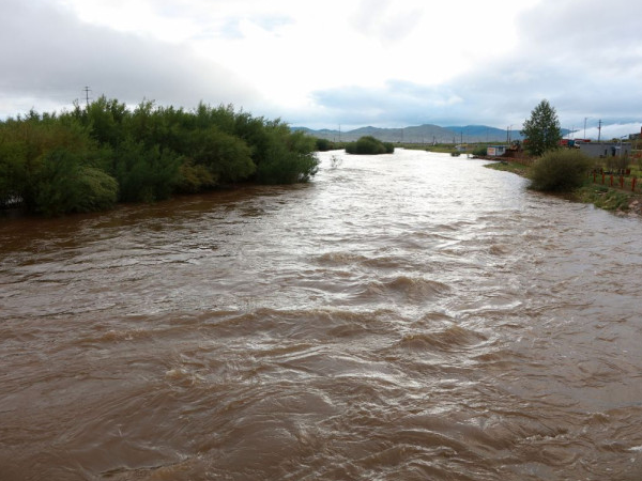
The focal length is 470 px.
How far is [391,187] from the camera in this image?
113 ft

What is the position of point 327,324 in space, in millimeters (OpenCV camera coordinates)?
(112, 1350, 7562)

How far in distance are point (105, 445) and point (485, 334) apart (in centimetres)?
544

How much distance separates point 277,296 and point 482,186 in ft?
102

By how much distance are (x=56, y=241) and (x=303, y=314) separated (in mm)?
9507

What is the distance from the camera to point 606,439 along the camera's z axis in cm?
468

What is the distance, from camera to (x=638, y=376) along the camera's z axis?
6.06 meters

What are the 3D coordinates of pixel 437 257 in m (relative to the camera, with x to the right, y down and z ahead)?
(3.11, 0.44, 12.61)

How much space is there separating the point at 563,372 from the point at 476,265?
5.82 meters

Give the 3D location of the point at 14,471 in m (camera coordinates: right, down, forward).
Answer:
(-2.64, 1.99, 4.04)

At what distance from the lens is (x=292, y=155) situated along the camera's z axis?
3415 centimetres

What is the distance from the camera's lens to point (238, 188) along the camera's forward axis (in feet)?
101

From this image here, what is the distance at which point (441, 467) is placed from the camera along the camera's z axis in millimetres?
4235

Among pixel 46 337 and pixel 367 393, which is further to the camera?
pixel 46 337

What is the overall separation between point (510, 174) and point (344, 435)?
164ft

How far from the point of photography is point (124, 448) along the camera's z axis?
14.4ft

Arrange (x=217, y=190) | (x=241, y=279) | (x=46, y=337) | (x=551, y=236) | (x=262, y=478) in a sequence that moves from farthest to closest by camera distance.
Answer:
(x=217, y=190) → (x=551, y=236) → (x=241, y=279) → (x=46, y=337) → (x=262, y=478)

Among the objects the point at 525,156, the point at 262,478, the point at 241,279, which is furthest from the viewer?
the point at 525,156

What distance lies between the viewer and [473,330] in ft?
24.4

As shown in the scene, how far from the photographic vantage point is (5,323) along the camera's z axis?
24.3 feet

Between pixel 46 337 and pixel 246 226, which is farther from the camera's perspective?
pixel 246 226

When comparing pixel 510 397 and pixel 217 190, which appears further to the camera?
pixel 217 190

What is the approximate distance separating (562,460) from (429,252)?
900cm
